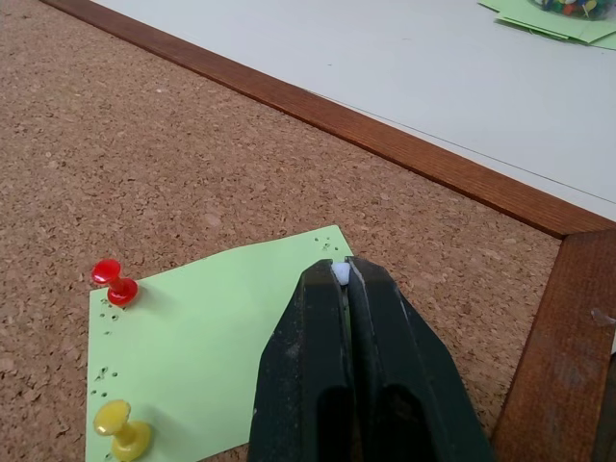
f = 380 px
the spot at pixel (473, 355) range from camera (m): 0.10
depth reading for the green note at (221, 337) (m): 0.10
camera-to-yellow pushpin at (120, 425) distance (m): 0.07
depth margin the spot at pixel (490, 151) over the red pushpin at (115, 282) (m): 0.08
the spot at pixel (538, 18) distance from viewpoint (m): 0.27
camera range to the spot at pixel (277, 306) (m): 0.10
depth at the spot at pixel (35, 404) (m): 0.09
